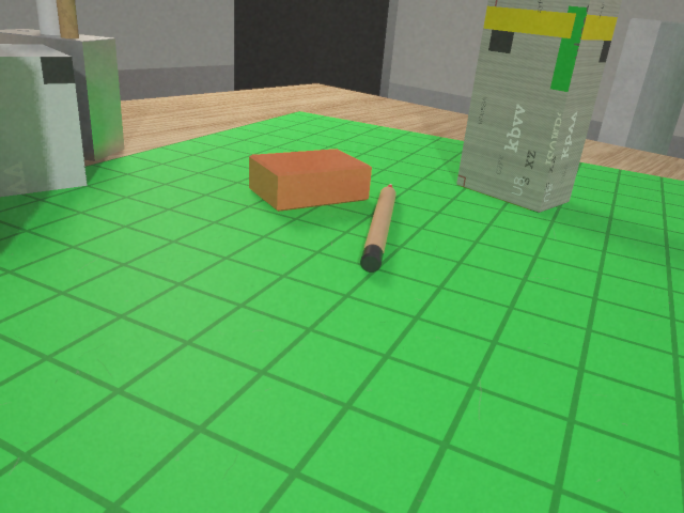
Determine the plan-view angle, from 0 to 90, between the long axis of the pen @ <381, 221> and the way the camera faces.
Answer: ~7°
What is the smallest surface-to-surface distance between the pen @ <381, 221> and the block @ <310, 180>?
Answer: ~0.006 meters
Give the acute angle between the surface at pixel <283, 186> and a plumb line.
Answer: ~0°
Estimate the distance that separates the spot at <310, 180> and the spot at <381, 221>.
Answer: ~0.053 meters
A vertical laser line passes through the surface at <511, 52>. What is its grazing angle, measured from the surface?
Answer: ~0°
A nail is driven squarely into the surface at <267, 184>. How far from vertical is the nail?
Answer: ~90°
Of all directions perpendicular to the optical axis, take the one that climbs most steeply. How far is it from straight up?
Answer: ~25°
